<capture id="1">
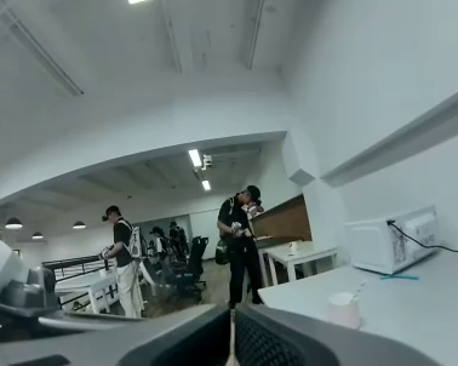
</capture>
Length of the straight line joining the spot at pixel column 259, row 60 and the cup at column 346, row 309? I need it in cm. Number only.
274

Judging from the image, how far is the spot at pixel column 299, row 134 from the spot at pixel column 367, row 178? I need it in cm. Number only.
94

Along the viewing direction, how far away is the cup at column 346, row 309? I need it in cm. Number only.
35

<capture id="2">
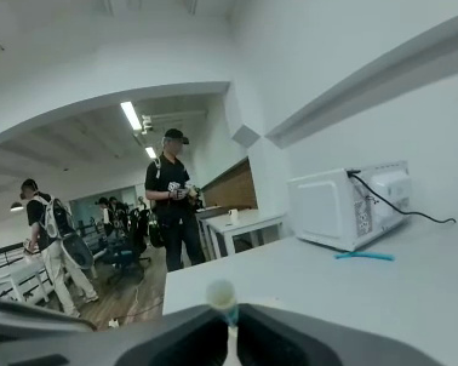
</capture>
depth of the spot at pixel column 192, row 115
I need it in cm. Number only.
377

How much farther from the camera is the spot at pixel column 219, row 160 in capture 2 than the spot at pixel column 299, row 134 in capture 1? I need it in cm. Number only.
153

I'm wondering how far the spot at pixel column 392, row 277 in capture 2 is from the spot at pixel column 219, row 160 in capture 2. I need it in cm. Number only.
340

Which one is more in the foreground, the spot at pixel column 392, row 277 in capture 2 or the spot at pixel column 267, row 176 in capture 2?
spot at pixel column 392, row 277 in capture 2

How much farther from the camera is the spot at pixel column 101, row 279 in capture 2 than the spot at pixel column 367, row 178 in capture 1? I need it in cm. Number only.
115

